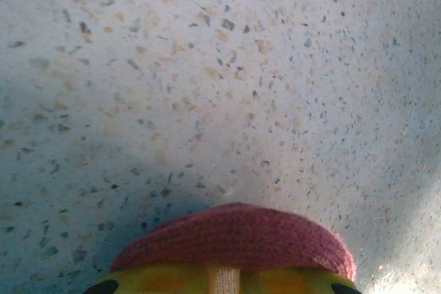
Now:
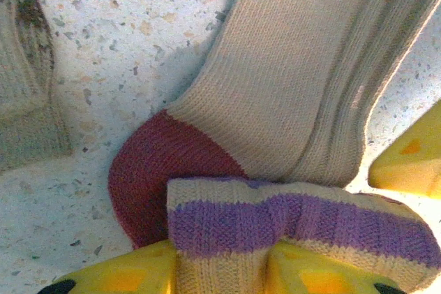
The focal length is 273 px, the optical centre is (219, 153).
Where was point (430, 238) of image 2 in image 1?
moved
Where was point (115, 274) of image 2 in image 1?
on the gripper
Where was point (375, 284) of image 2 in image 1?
on the gripper
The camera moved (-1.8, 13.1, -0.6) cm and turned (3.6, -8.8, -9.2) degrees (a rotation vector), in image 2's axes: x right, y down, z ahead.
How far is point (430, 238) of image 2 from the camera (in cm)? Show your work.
In image 1: it moved, so can't triangulate
Depth ≈ 8.2 cm
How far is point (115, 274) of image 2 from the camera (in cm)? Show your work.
In image 1: it moves with the camera, so can't triangulate
Depth ≈ 6.9 cm
